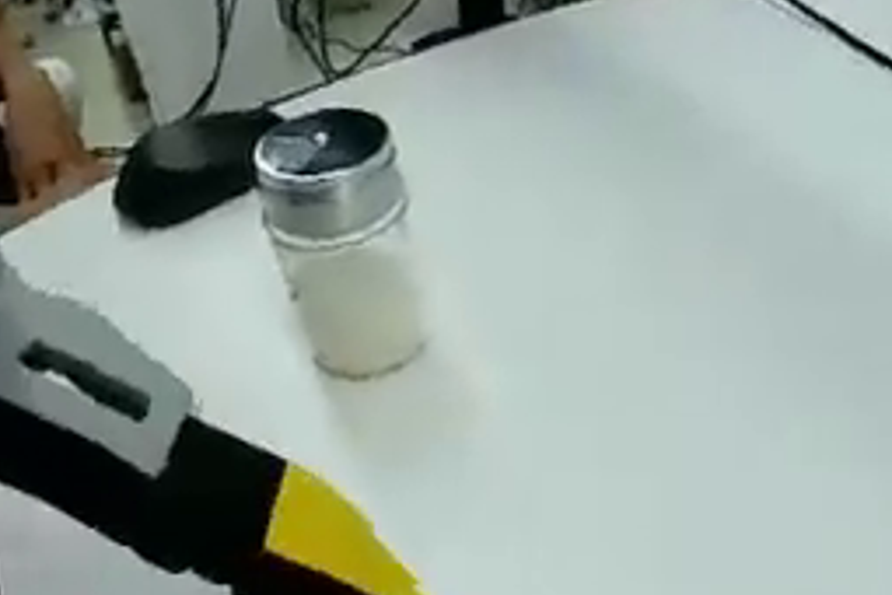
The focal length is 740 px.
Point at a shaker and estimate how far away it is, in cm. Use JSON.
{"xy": [334, 194], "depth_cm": 21.1}
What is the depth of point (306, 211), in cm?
21.5
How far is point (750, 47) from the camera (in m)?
0.419
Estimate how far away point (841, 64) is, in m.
0.399
